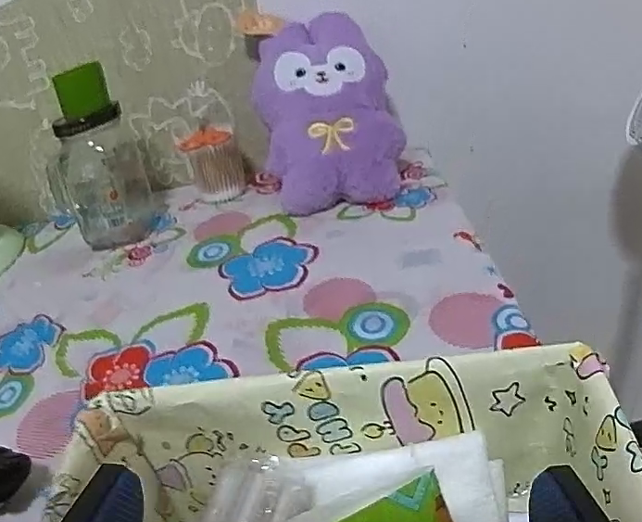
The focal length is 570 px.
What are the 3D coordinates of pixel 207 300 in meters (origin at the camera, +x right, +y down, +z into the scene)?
(-0.091, 0.031, 0.448)

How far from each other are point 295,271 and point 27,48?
1.454 ft

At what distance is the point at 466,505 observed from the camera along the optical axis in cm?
18.5

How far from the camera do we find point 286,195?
549 mm

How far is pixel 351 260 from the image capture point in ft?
1.522

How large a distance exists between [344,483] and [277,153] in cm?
41.1

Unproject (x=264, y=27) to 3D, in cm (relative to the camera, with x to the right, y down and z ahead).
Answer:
(-6.2, -25.6, 58.6)

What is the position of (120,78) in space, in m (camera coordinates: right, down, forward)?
(-0.234, -0.218, 0.620)

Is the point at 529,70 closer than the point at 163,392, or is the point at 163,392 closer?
the point at 163,392

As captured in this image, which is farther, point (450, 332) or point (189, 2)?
point (189, 2)

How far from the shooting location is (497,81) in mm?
648

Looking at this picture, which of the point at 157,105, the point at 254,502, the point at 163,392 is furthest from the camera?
the point at 157,105

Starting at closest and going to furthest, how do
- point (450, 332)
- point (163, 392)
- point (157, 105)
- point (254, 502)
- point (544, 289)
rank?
point (254, 502) → point (163, 392) → point (450, 332) → point (157, 105) → point (544, 289)

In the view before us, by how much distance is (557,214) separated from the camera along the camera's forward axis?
0.739 m

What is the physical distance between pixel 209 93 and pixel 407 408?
52.8 centimetres

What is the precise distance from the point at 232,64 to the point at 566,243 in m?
0.509

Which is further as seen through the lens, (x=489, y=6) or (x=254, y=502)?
(x=489, y=6)

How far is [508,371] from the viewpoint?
0.196 m

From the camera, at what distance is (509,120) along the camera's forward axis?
2.208 ft

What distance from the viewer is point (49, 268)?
55.6 centimetres

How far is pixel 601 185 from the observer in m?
0.720

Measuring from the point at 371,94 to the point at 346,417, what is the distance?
41.3 cm

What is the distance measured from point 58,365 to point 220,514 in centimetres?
28.2
